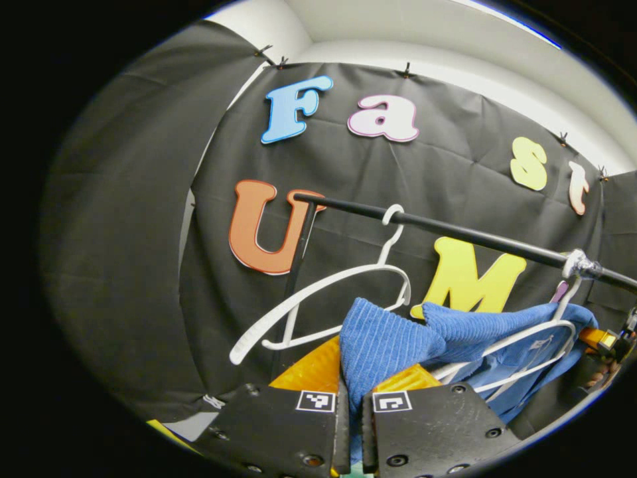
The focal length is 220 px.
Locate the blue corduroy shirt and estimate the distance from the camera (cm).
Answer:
[391,342], 9.4 cm

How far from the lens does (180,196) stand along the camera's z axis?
596 millimetres

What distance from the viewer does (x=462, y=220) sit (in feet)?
1.607

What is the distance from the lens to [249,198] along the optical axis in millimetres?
639

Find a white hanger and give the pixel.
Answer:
(537,331)

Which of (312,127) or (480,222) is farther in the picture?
(312,127)

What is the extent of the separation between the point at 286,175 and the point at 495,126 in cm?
75.3

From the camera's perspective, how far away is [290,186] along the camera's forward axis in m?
0.621

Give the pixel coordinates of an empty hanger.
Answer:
(325, 302)

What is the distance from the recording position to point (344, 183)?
1.928ft

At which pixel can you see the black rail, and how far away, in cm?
(464,234), 18.5 cm

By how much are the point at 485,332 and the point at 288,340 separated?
16.3cm

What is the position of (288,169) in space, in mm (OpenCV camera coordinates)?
(-98, -242, 623)

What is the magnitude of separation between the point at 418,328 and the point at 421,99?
31.68 inches

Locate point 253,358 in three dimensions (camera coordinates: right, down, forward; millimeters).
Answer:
(-275, 511, 675)

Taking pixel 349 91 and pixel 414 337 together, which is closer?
pixel 414 337

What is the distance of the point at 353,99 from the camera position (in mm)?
582

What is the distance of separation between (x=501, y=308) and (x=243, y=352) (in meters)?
0.699

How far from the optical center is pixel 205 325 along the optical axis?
0.726 meters

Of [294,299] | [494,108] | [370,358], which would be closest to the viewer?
[370,358]

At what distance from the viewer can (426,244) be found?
0.510 metres
